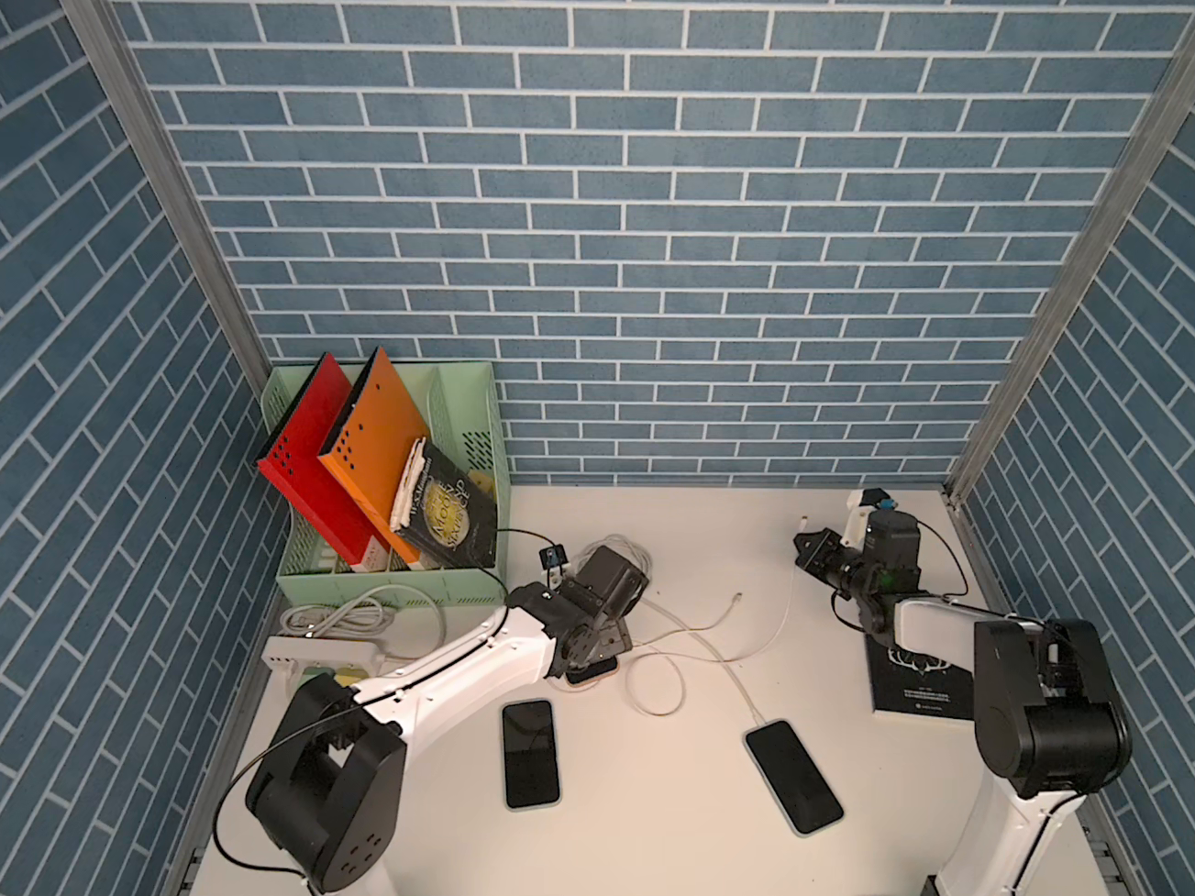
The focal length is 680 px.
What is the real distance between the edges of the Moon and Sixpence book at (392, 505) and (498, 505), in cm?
18.9
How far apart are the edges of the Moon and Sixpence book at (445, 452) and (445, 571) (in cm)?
17.8
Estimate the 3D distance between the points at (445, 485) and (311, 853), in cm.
62.3
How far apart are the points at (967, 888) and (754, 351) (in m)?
0.757
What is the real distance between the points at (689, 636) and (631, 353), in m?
0.445
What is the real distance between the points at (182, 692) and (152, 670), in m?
0.072
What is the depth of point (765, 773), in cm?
89.1
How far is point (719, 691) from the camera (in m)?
0.983
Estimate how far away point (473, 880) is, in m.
0.792
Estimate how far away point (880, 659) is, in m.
0.999
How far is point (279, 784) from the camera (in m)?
0.481
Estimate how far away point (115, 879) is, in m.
0.769
